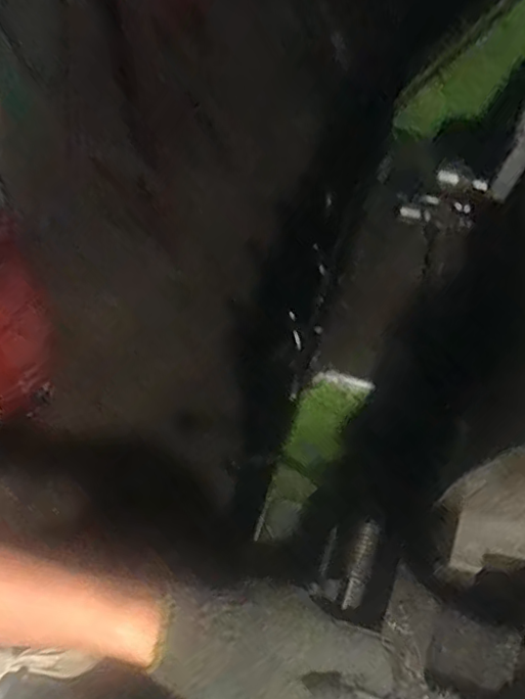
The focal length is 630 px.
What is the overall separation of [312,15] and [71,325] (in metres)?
1.118

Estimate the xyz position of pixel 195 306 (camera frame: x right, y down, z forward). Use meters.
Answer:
(-0.206, -0.114, 1.933)

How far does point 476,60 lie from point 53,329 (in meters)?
1.047

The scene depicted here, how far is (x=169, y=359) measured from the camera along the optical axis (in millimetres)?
1920

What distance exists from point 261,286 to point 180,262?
0.278 m

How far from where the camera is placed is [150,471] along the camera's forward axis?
1984 millimetres

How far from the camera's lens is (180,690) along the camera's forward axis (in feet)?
1.049

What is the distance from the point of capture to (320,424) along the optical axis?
0.873m

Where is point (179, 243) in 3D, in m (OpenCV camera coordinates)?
(-0.240, -0.275, 1.843)

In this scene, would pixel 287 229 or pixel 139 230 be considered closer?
pixel 139 230

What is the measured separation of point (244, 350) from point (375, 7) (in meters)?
1.034

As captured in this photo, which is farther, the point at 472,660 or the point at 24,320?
the point at 24,320

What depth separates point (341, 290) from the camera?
3.147 feet

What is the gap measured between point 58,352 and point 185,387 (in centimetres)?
47.3

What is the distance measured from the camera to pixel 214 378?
80.02 inches

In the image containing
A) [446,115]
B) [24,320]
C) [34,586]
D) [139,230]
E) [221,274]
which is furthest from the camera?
[221,274]

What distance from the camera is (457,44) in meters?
1.010

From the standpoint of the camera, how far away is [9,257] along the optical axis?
1411 mm

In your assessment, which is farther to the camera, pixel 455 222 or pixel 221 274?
pixel 221 274

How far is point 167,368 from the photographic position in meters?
1.923

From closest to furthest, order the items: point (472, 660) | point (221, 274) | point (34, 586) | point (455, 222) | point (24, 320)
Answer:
point (34, 586) < point (472, 660) < point (455, 222) < point (24, 320) < point (221, 274)

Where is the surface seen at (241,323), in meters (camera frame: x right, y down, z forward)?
(-0.076, -0.065, 2.038)

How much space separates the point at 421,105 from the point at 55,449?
1279 mm
